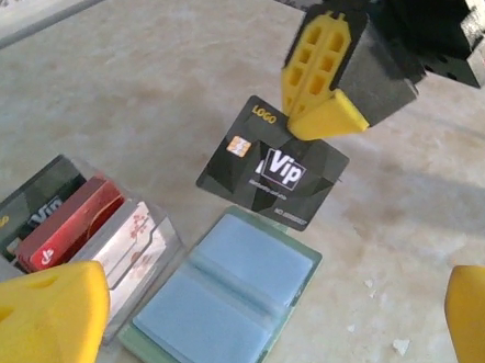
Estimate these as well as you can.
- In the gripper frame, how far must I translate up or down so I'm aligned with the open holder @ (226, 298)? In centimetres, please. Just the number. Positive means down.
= 20.9
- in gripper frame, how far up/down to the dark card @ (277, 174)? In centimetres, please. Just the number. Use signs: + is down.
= 5.3
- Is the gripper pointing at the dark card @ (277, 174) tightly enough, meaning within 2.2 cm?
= no
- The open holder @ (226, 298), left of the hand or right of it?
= left
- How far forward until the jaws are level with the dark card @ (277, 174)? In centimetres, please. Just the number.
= 13.0
